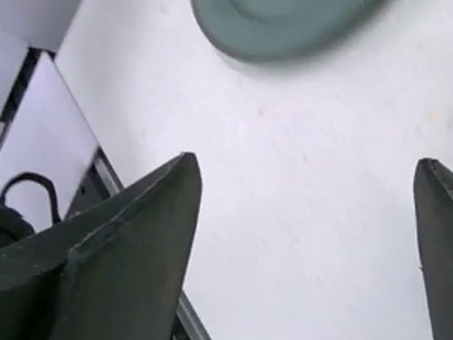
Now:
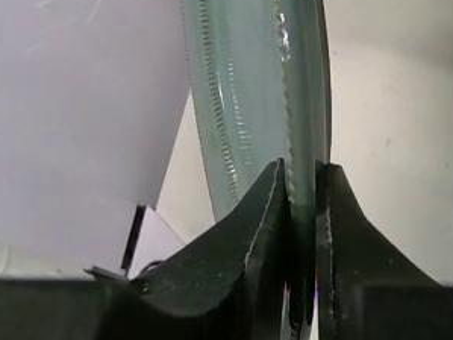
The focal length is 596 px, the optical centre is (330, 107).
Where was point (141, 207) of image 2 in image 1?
[36, 49]
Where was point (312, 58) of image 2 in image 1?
moved
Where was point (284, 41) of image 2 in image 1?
moved
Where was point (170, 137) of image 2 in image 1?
out of view
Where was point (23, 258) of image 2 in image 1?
out of view
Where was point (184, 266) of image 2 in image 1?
on the gripper
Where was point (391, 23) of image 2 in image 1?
out of view
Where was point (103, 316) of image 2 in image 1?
on the gripper
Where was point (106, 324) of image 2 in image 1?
on the gripper
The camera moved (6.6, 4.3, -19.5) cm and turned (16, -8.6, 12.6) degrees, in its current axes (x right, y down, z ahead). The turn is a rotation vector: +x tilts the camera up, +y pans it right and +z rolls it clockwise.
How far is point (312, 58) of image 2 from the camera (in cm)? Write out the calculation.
Match in image 1: it moved, so can't triangulate
Estimated depth ≈ 11.8 cm
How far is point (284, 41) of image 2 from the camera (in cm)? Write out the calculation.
Match in image 1: it moved, so can't triangulate
Estimated depth ≈ 11.6 cm
